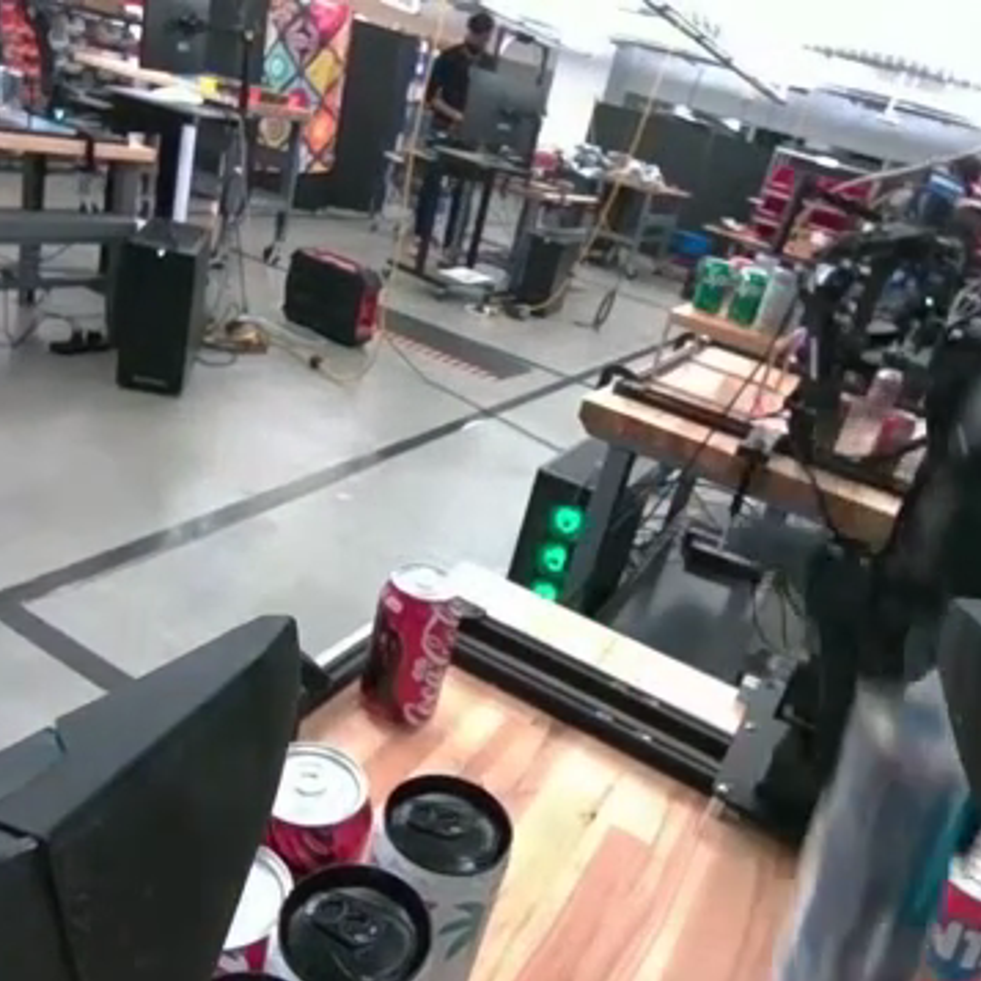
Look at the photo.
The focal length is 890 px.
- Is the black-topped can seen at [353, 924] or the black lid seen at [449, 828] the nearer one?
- the black-topped can
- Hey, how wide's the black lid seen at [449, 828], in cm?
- 5.2 cm
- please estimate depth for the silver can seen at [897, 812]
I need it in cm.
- 30.3 cm
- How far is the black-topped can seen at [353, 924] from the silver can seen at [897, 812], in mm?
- 193 mm
